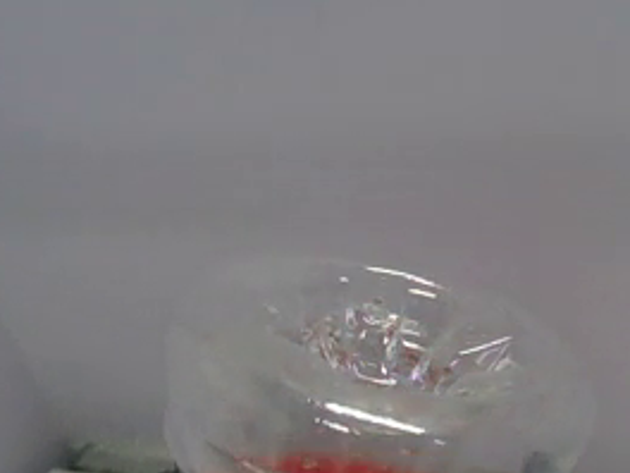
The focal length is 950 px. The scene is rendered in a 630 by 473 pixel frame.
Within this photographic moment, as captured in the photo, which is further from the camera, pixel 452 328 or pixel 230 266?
pixel 230 266

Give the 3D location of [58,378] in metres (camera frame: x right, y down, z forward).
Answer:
(-0.212, 0.118, 0.790)

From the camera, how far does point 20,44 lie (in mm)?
597

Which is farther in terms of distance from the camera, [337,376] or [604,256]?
[604,256]

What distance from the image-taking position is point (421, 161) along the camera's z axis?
0.532 metres

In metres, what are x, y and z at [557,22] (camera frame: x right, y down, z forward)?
(0.115, -0.101, 0.457)

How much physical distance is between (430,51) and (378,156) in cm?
7.3

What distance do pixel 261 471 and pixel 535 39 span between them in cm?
36.1

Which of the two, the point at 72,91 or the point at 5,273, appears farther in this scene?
the point at 5,273

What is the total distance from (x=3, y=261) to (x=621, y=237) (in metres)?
0.456

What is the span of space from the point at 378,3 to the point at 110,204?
249 mm

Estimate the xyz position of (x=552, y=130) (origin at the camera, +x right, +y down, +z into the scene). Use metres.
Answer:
(0.122, -0.054, 0.488)

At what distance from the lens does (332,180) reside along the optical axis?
22.22 inches

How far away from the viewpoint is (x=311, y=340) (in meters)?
0.161

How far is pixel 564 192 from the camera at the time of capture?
0.505 metres

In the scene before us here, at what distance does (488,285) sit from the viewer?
56.3cm

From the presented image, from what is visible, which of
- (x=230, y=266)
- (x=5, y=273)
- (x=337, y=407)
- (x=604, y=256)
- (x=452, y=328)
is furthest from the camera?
(x=5, y=273)

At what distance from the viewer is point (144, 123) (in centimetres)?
59.6

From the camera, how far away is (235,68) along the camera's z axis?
54.6 centimetres

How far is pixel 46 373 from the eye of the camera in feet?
2.593

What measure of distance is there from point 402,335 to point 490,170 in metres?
0.363

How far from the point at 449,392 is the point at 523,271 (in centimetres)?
39.4

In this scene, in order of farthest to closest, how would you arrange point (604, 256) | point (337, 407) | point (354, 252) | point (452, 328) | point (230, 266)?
point (230, 266) > point (354, 252) > point (604, 256) > point (452, 328) > point (337, 407)
